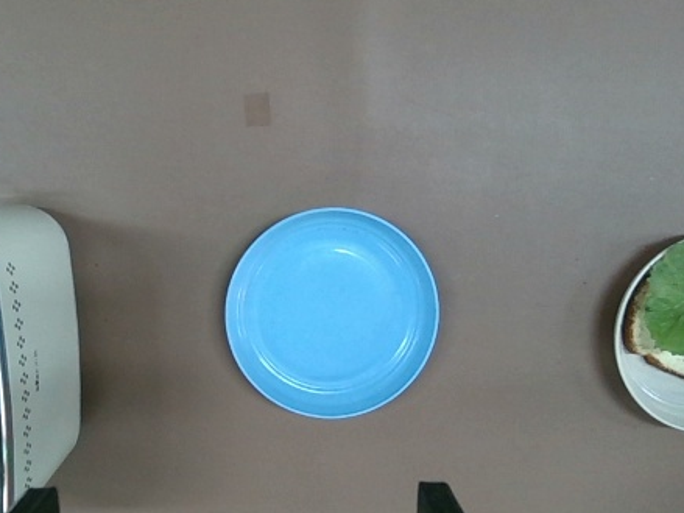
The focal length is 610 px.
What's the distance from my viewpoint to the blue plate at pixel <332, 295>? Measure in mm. approx. 574 mm
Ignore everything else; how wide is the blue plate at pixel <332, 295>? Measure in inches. approx. 7.8 in
